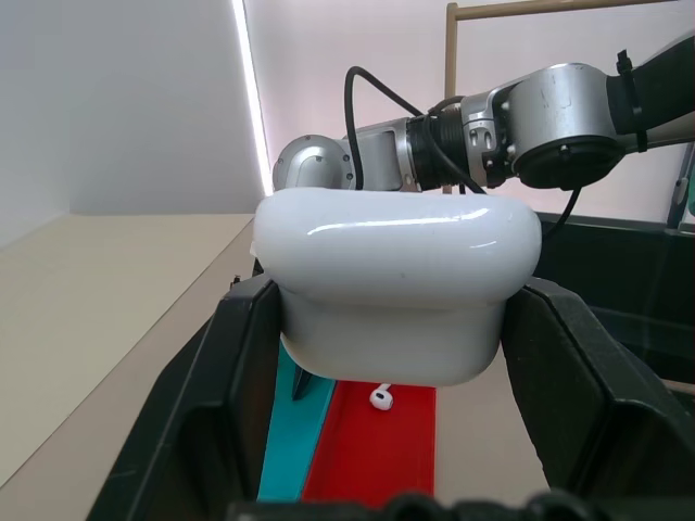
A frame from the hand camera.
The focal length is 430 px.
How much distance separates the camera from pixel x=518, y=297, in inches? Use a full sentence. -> Measured from the camera, pixel x=518, y=297 is 3.5 in away.
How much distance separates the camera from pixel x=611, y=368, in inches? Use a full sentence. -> Measured from the camera, pixel x=611, y=368 is 2.5 in away.
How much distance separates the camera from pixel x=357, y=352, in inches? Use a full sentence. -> Measured from the camera, pixel x=357, y=352 is 3.8 in away.
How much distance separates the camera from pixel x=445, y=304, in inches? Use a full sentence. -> Measured from the camera, pixel x=445, y=304 is 3.3 in away.
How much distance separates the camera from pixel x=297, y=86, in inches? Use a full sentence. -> Measured from the camera, pixel x=297, y=86 is 38.9 in away.
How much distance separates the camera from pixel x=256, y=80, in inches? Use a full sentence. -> Measured from the camera, pixel x=256, y=80 is 40.1 in away.
